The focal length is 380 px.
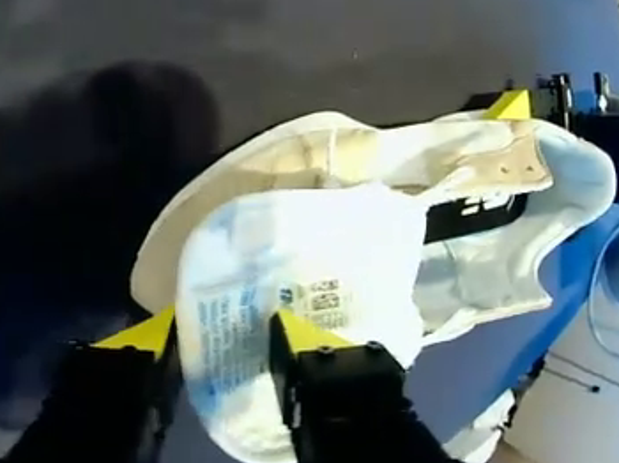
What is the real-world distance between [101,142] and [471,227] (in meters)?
0.221

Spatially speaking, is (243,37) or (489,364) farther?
(489,364)

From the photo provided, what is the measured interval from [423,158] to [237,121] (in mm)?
94

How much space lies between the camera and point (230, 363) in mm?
114

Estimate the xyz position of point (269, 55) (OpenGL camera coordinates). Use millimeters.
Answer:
(-19, 93, -182)

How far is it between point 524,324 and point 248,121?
0.415 metres

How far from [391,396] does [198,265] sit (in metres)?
0.066

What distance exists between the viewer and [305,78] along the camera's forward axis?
0.640 ft

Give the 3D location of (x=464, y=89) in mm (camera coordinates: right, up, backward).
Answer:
(126, 103, -260)

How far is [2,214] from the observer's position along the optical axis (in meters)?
0.136

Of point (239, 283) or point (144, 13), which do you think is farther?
point (144, 13)

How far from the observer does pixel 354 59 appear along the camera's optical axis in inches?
8.16

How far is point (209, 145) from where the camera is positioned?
0.178m

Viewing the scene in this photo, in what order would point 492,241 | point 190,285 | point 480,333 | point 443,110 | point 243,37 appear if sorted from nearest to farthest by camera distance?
point 190,285
point 243,37
point 492,241
point 443,110
point 480,333

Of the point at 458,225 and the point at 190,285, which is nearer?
the point at 190,285

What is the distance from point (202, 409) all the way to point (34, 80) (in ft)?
0.526

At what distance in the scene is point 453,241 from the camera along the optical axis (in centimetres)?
22.5

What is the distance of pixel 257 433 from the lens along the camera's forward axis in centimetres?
12.0

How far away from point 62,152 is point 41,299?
7.9 cm

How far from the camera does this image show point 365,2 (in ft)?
0.666

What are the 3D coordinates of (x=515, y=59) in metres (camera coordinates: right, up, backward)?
(0.207, 0.149, -0.293)

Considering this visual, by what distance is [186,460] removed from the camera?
222mm

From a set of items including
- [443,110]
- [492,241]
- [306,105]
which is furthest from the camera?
[443,110]
